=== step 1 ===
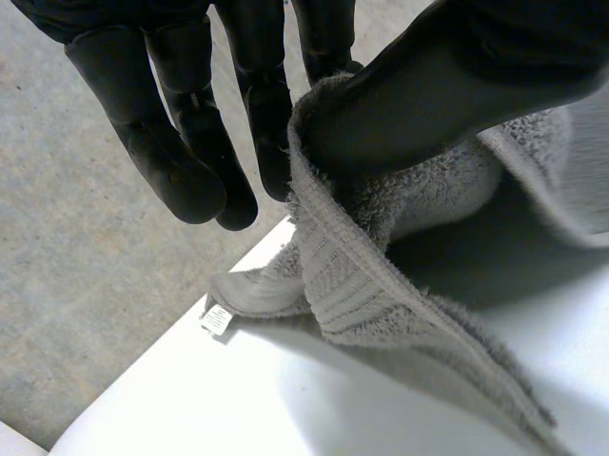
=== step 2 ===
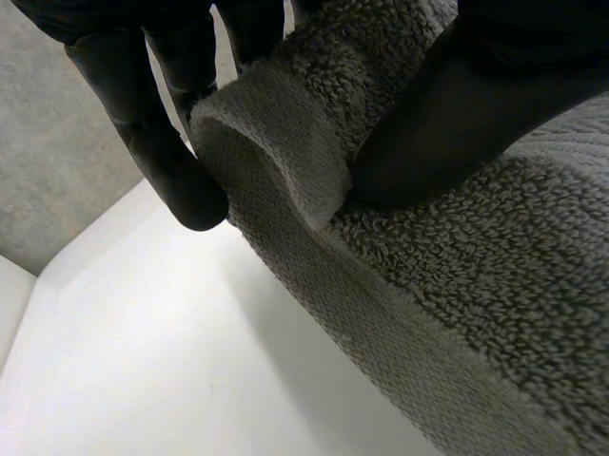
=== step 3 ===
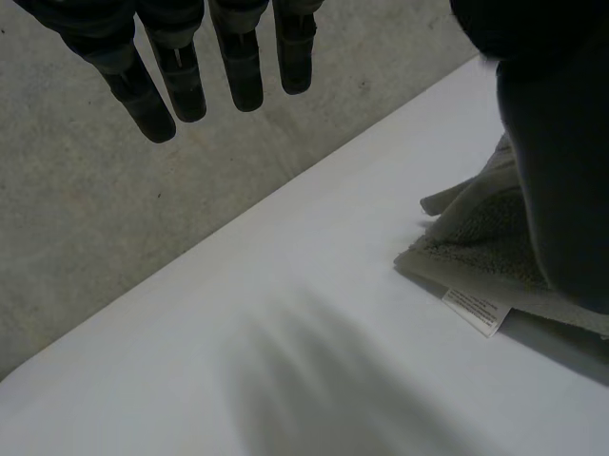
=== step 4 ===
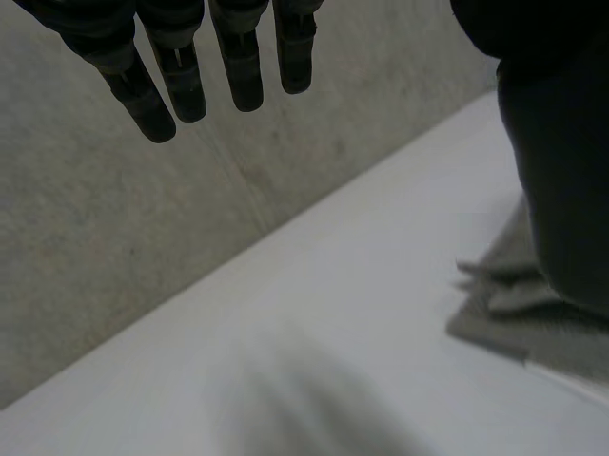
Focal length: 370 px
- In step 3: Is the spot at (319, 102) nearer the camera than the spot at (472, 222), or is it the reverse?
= spot at (472, 222)
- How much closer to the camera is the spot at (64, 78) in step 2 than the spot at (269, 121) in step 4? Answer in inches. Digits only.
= 7.6
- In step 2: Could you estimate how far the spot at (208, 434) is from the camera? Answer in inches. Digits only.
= 6.6
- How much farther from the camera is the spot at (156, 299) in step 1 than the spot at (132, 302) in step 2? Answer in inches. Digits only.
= 10.6
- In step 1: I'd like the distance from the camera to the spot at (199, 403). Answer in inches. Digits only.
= 12.1
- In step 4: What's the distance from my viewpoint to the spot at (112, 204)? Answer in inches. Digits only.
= 22.3
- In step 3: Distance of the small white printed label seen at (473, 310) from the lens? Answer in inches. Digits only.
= 9.0
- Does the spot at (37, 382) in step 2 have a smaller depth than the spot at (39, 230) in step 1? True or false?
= true
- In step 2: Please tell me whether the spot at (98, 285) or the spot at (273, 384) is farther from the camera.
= spot at (98, 285)
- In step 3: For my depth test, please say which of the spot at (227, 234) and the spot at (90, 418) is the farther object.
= spot at (227, 234)
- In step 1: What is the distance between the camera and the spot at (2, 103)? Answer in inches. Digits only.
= 18.8
